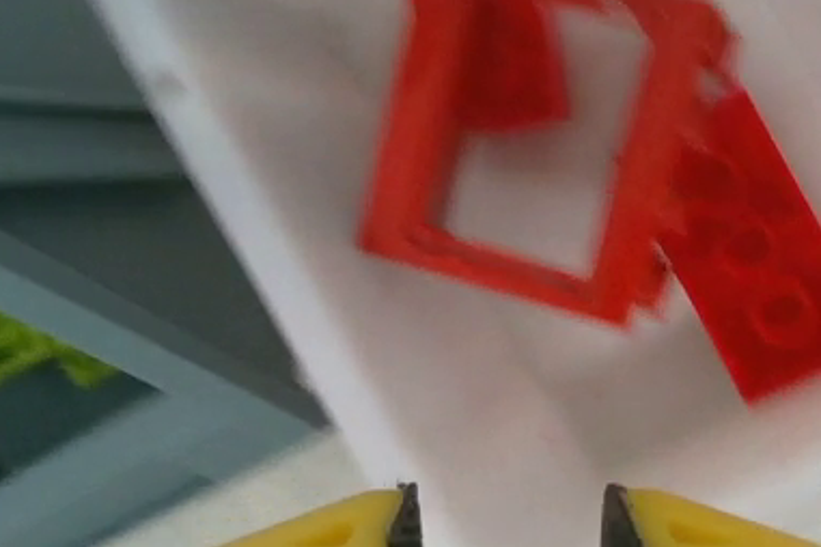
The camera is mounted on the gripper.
To grab the flat red brick near [766, 265], should the gripper move toward the left or right side of the image? Answer in JSON.
Answer: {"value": "right"}
If the photo is revealed on screen with an upward wipe, which of the red square frame brick near [529, 125] or the flat red brick near [766, 265] shows up first? Answer in JSON.
Answer: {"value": "the flat red brick"}
If this picture were rotated 90 degrees counterclockwise, which of the flat red brick near [766, 265] or the red square frame brick near [529, 125] would be further left? Answer in JSON.
Answer: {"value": "the red square frame brick"}
If the flat red brick near [766, 265] were moved to the opposite side of the gripper, would it then be to the left of the gripper from the camera's view? Answer in JSON.
Answer: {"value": "yes"}
